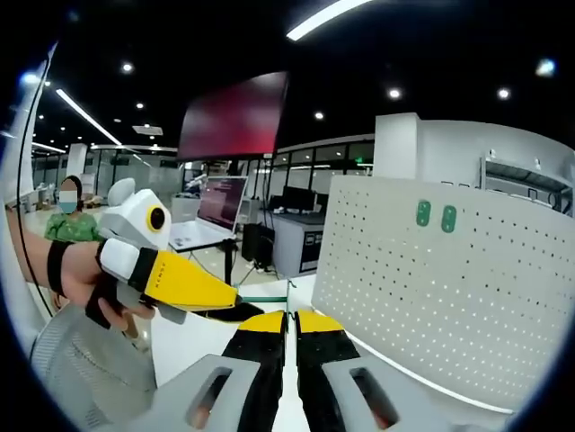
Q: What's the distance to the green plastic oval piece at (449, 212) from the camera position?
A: around 23.1 cm
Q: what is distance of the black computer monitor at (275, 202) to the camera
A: around 299.5 cm
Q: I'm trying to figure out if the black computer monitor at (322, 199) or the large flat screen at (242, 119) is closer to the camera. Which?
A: the large flat screen
